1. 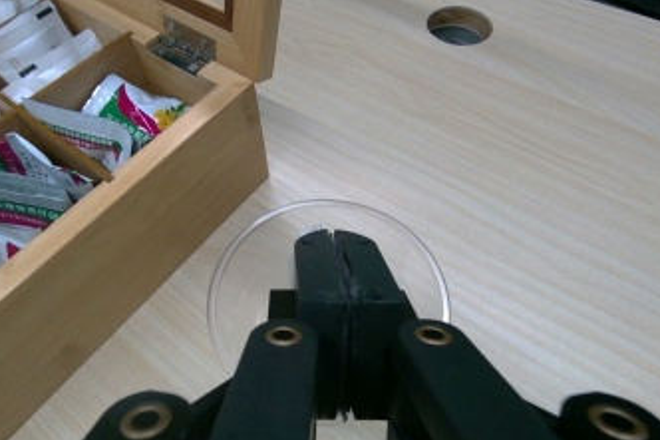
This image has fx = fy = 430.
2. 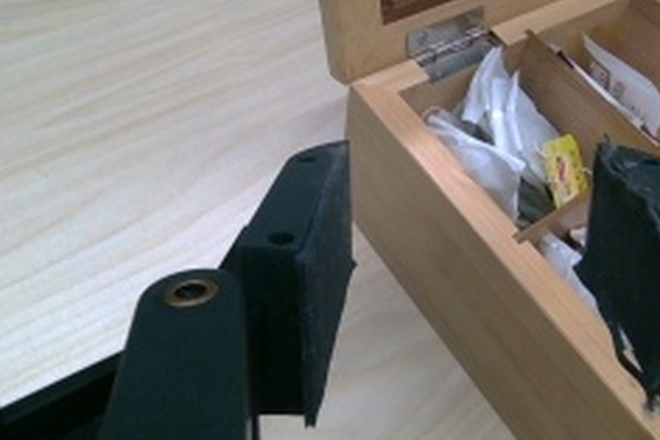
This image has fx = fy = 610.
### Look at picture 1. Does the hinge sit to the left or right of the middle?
Left.

